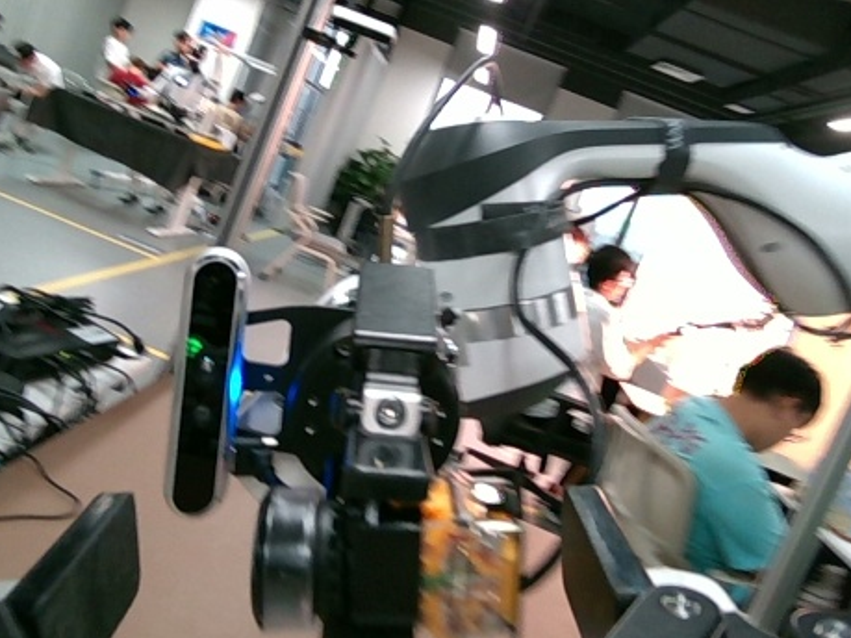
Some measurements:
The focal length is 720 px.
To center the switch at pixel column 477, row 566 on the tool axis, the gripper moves 2 inches right and 4 inches down.
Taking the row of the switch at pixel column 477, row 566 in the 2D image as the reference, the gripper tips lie above it.
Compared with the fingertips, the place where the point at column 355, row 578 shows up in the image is lower.
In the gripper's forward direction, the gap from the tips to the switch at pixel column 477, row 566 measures 5 inches.
